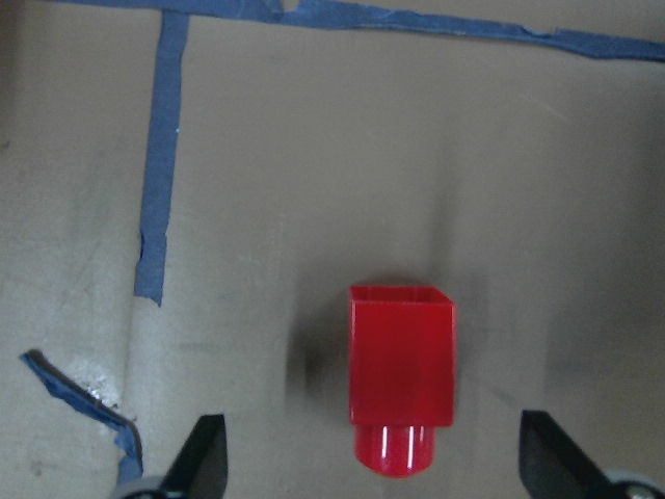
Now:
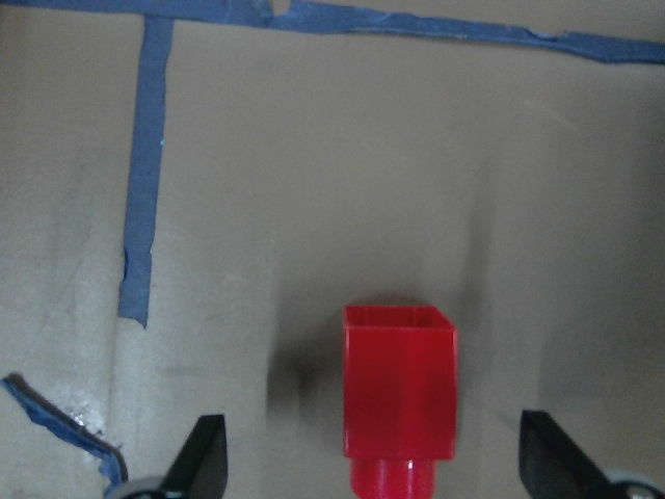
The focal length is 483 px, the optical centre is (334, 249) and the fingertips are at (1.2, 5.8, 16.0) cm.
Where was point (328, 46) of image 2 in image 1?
[335, 41]
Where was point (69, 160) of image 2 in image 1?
[88, 147]
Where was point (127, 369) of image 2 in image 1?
[142, 345]
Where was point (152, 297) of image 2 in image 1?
[166, 277]
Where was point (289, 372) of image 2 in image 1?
[297, 348]
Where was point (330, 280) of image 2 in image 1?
[336, 261]
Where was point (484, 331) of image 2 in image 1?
[481, 310]
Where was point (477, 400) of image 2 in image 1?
[473, 375]
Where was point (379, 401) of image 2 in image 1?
[383, 371]
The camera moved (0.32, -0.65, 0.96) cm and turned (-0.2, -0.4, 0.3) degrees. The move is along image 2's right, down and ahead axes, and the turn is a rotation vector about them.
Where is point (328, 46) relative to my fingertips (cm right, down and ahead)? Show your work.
Same point in image 1: (335, 41)
Lens distortion: small
Without the rotation = (335, 41) rotated by (0.2, 0.4, -0.3) degrees = (337, 39)
Disparity in x = 337 - 328 = 9 px, too small to triangulate
Depth ~ 15.7 cm
Right of the camera = (x - centre x) * depth / focal length = (328 - 334) * 15.7 / 483 = -0.2 cm
Down from the camera = (y - centre y) * depth / focal length = (46 - 249) * 15.7 / 483 = -6.6 cm
Offset = (right, down, depth) - fingertips = (-0.2, -6.6, 15.7) - (1.2, 5.8, 16.0) = (-1.4, -12.4, -0.3) cm
If I closed now, would that point be between the fingertips? no
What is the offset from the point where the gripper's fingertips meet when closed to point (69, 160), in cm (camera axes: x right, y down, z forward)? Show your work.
Same point in image 1: (88, 147)
Lens distortion: small
Without the rotation = (88, 147) rotated by (0.2, 0.4, -0.3) degrees = (92, 147)
Disparity in x = 92 - 69 = 23 px
Pixels from centre = 92 - 334 = -242 px
Depth = (focal length * move right - pixels from centre * move ahead) / disparity = (483 * 0.32 - (-242) * 0.96) / 23 = (154.56 - (-232.32)) / 23 = 386.88 / 23 = 16.8 cm
Right of the camera = (x - centre x) * depth / focal length = (69 - 334) * 16.8 / 483 = -9.2 cm
Down from the camera = (y - centre y) * depth / focal length = (160 - 249) * 16.8 / 483 = -3.1 cm
Offset = (right, down, depth) - fingertips = (-9.2, -3.1, 16.8) - (1.2, 5.8, 16.0) = (-10.4, -8.9, 0.8) cm
If I closed now, would that point be between the fingertips? no
